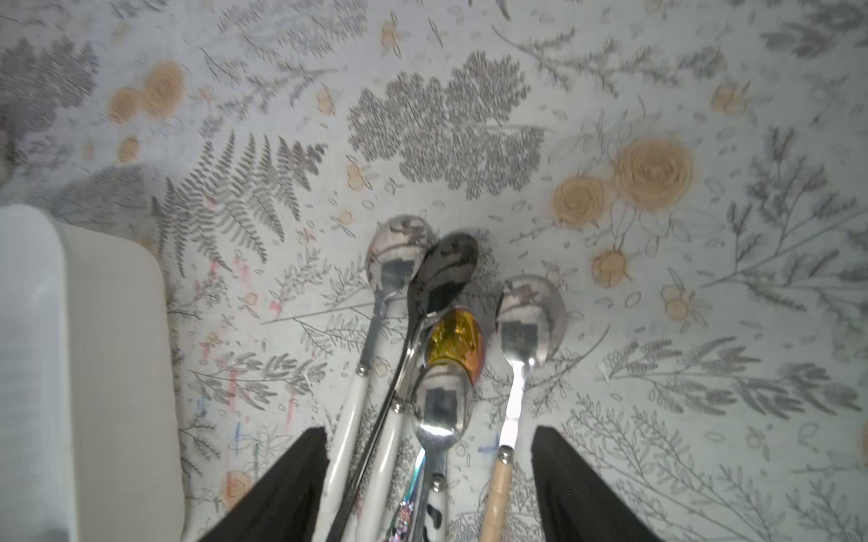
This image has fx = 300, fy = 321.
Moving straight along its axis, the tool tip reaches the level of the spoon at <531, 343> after 7.1 centimetres.
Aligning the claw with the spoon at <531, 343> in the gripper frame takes 5.5 centimetres to the right and 2.0 centimetres down.
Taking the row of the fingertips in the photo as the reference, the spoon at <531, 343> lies above it.
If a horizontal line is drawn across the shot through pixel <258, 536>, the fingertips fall above it.
